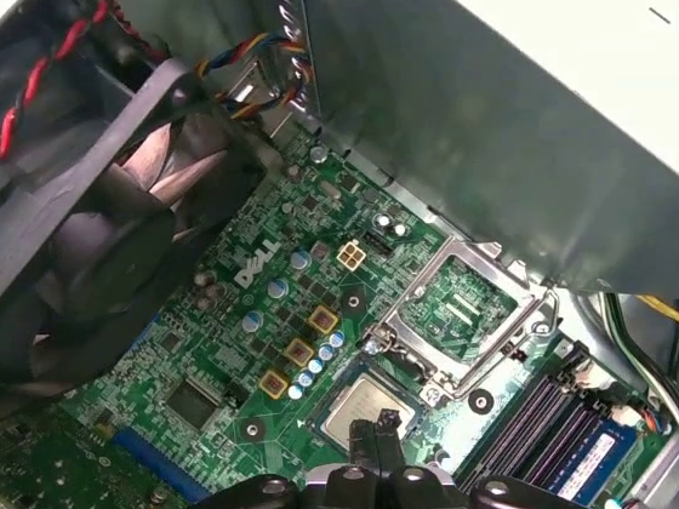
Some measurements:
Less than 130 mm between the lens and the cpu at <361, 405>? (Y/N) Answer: N
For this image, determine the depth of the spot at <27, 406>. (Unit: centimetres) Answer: around 12.8 cm
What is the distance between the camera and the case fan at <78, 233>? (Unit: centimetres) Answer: around 10.9 cm
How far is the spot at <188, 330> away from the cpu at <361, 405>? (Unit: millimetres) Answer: around 87 mm
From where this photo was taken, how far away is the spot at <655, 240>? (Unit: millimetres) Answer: around 110 mm
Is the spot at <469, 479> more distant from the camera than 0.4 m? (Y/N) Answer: N
